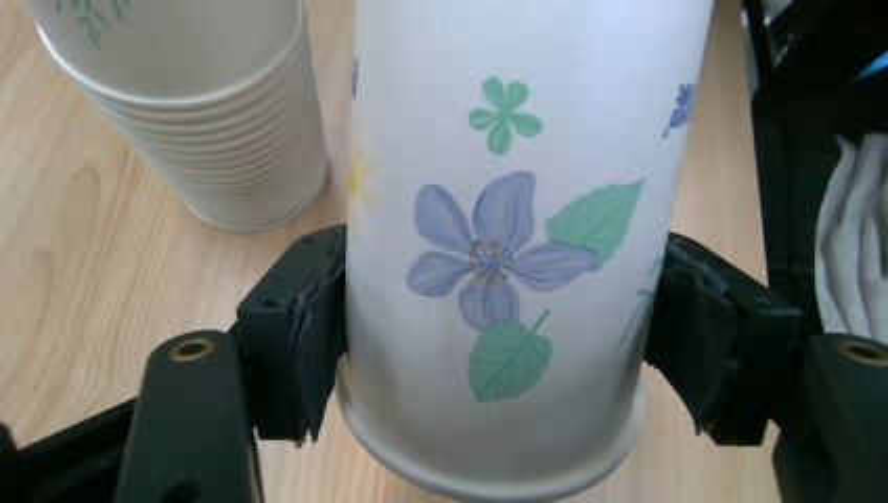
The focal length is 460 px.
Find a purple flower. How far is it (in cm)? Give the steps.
Position in the image: (484, 254)
Edge pixels: (414, 290), (531, 212)
Size in pixels = √((531 - 414)² + (290 - 212)²) = 141 px
Physical size ≈ 1.9 cm
Depth = focal length · physical size / size in pixels = 460 · 1.9 / 141 = 6.2 cm
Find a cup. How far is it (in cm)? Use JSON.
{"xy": [522, 103], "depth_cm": 5.4}
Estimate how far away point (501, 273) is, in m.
0.061
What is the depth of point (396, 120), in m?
0.059
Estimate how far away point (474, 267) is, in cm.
6.1
